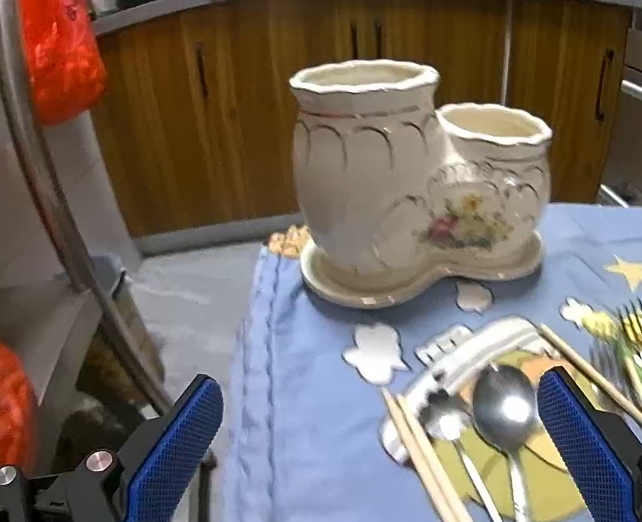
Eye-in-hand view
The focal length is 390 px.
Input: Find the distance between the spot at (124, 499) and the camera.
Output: Roughly 0.062 metres
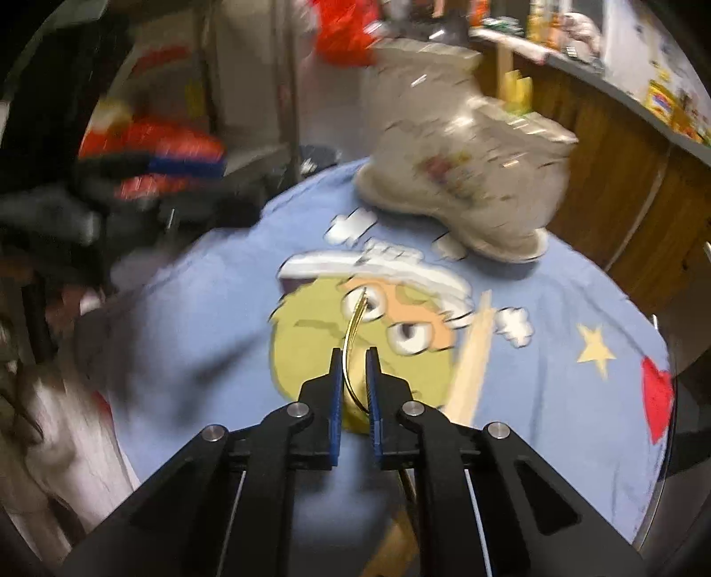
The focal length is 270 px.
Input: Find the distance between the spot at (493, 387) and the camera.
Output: Roughly 0.140 metres
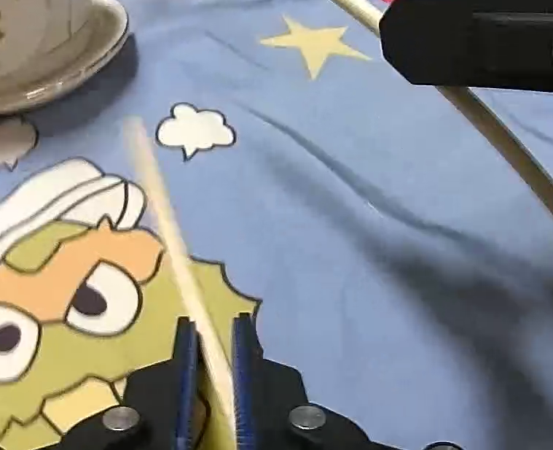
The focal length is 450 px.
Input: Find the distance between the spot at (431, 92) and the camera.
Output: Roughly 0.196 metres
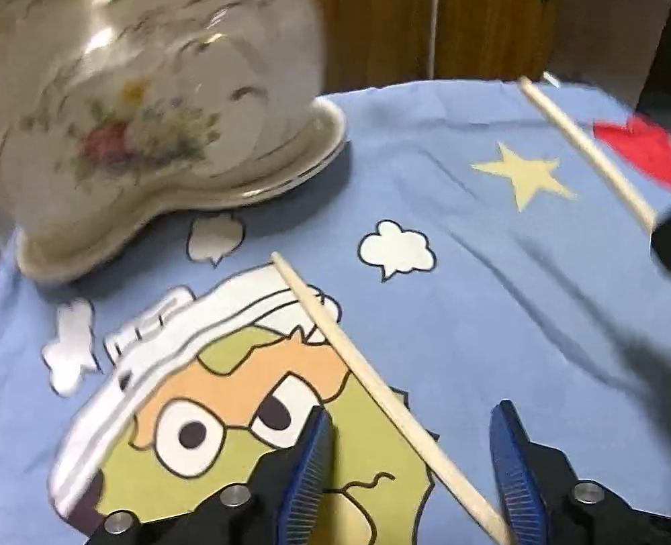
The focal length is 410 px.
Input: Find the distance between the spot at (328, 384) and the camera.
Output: Roughly 0.136 metres
